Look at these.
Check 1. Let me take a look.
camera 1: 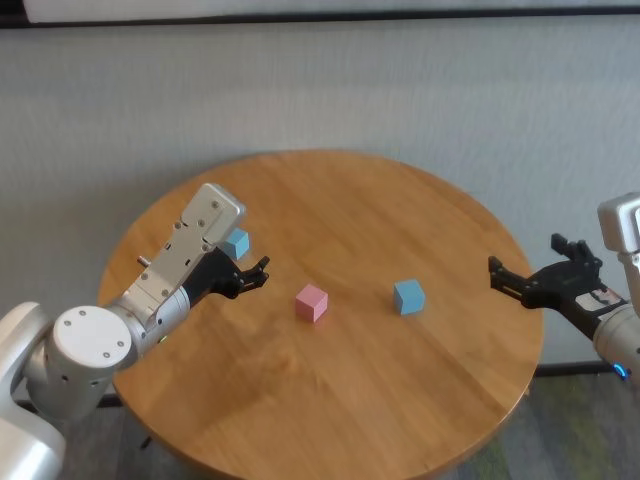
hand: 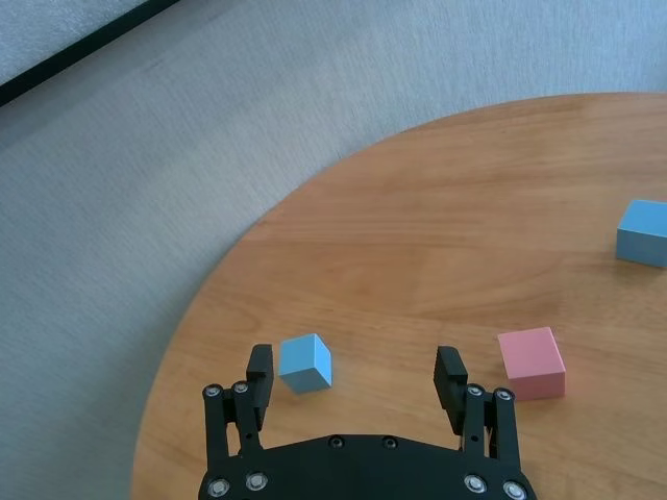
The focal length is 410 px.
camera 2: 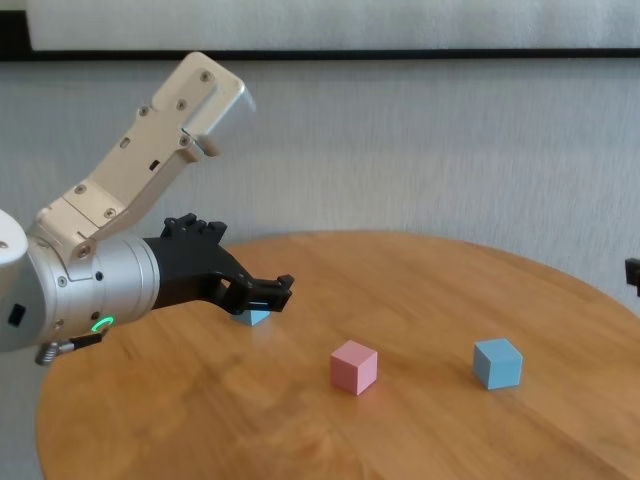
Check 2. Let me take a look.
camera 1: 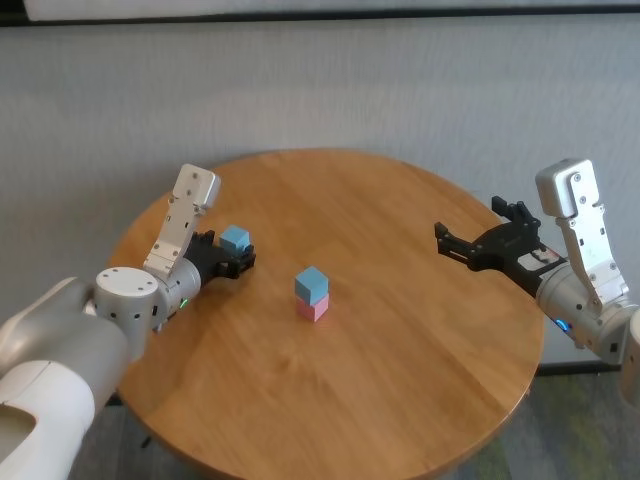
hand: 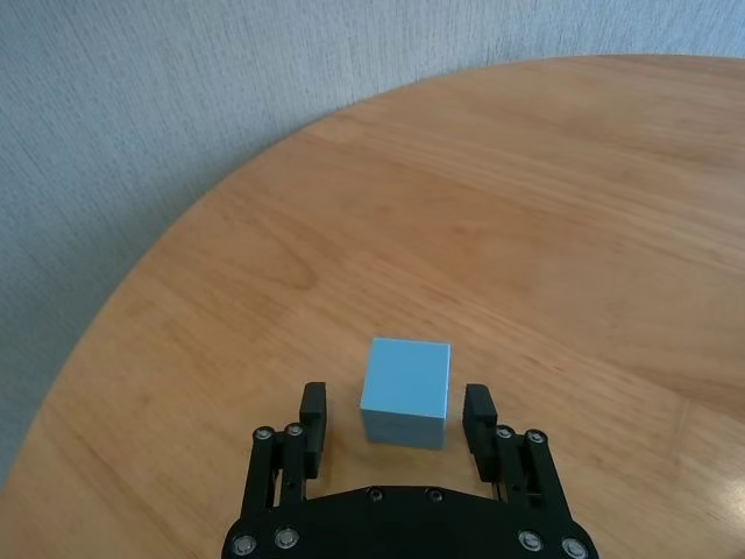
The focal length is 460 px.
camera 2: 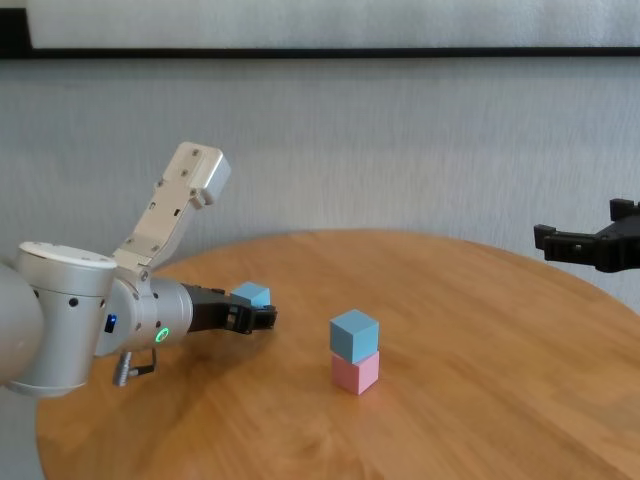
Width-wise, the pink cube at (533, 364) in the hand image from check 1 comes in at 3.1 cm.
